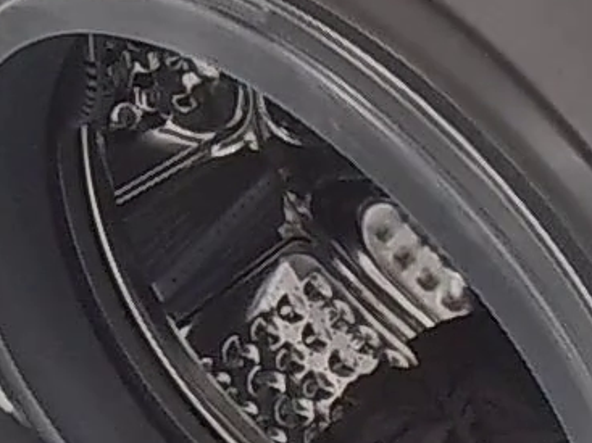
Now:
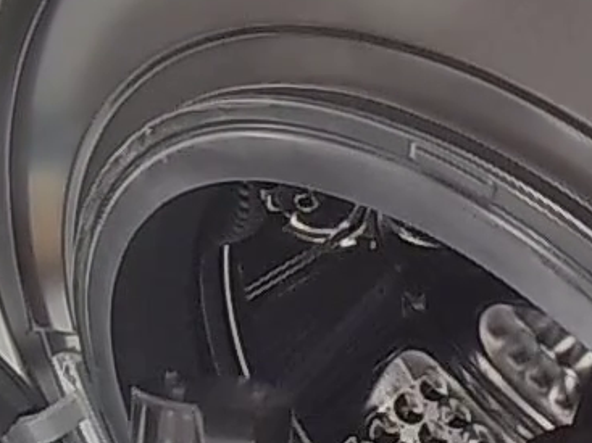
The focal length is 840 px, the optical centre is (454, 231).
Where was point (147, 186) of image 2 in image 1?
out of view
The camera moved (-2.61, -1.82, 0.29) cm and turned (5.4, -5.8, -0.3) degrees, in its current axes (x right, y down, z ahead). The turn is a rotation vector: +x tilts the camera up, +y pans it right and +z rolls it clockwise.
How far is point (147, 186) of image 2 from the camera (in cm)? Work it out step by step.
In image 1: out of view, so can't triangulate
Depth by eye ≈ 25.4 cm
